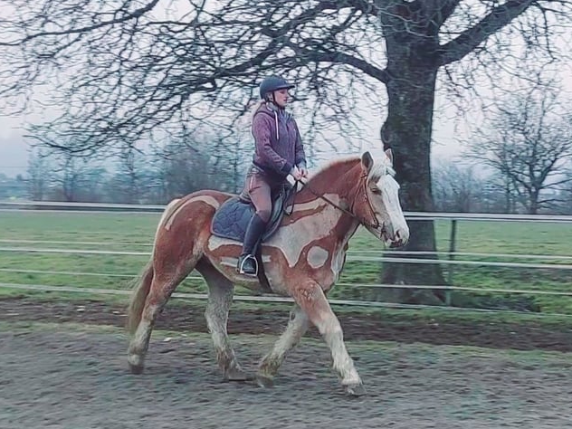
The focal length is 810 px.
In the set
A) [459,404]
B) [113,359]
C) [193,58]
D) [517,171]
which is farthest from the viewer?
[517,171]

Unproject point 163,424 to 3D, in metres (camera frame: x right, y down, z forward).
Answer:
(-0.80, 1.37, 5.31)

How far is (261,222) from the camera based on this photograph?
6.14m

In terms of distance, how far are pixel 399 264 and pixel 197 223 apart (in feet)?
13.2

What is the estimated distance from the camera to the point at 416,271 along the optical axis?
9.95 meters

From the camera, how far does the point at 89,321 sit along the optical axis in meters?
9.36

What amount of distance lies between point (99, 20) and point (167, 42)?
0.90 meters

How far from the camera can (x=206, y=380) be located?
6.59 metres

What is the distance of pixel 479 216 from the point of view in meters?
9.49

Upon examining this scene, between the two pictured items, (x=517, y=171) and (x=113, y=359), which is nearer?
(x=113, y=359)

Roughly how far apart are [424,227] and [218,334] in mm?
3969

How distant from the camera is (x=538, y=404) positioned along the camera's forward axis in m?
5.78

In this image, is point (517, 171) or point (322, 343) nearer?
point (322, 343)

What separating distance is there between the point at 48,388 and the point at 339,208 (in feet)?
8.64

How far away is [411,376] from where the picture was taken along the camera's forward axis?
6.66 meters

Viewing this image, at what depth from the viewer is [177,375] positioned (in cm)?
679

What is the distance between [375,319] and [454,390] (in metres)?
3.06

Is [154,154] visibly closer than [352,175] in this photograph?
No

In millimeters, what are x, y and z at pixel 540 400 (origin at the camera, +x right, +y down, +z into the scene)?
(1859, 1357, 5891)

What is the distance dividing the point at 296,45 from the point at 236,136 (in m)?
1.48

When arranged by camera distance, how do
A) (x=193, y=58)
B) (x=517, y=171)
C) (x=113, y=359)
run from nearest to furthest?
1. (x=113, y=359)
2. (x=193, y=58)
3. (x=517, y=171)

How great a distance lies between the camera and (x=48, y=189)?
36.6 ft

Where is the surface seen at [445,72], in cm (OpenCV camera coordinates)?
(188, -166, 957)
